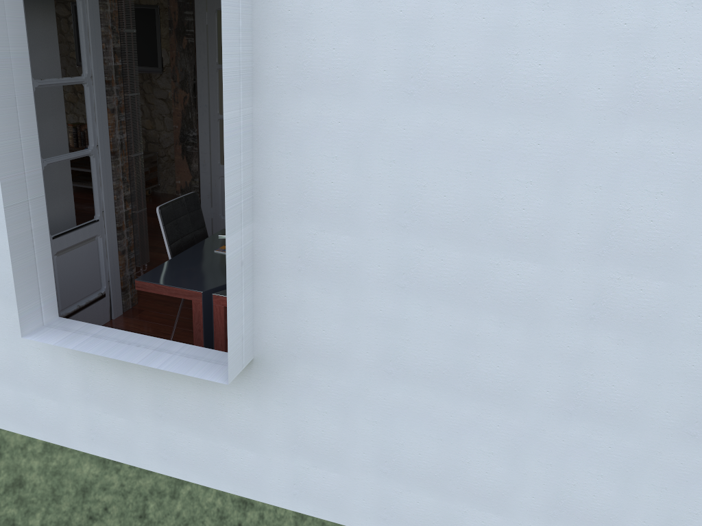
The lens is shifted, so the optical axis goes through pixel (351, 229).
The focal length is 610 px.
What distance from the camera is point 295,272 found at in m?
2.25

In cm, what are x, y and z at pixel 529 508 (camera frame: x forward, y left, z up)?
(224, -66, -103)

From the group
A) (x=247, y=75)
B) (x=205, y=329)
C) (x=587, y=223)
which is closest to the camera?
(x=587, y=223)

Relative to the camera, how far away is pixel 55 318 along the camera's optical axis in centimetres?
266

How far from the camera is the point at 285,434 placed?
2486 mm

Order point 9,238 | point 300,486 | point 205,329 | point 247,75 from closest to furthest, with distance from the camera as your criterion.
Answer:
1. point 247,75
2. point 9,238
3. point 300,486
4. point 205,329

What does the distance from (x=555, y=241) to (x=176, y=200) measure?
2.48m

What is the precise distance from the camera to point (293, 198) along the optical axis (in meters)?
2.17

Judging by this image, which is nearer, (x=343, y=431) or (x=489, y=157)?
(x=489, y=157)

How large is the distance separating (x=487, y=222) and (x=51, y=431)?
2.32m

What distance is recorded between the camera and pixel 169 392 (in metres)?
2.61

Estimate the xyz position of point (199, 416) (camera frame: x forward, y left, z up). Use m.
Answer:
(2.60, 0.65, -0.80)

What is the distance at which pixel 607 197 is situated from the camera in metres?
1.85

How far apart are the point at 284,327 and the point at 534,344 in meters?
0.92

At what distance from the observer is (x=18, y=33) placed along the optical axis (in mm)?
2279

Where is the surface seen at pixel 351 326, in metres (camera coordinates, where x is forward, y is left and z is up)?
(2.25, 0.00, -0.36)

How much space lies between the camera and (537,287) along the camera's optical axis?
199 cm

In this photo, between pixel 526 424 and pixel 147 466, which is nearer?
pixel 526 424

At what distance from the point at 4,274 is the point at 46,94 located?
1.54 meters

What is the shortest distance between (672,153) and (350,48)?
102 cm

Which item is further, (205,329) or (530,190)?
(205,329)

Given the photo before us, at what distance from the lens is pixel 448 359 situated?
2167 millimetres

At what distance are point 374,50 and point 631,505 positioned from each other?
5.87ft
